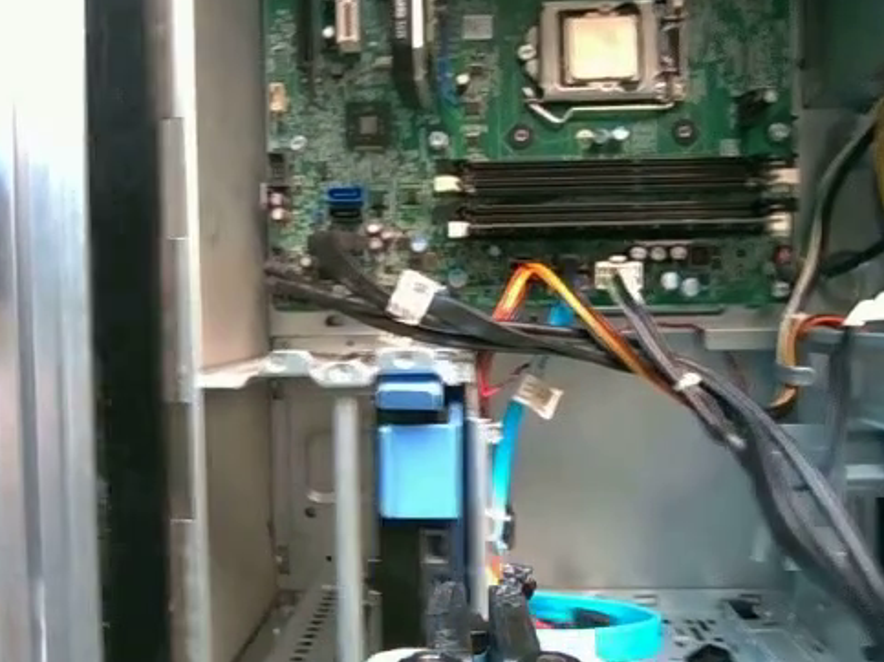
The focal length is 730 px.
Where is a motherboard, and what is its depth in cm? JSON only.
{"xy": [520, 70], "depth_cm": 33.6}
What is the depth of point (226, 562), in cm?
27.9
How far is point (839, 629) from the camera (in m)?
0.30
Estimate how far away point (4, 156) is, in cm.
36.5
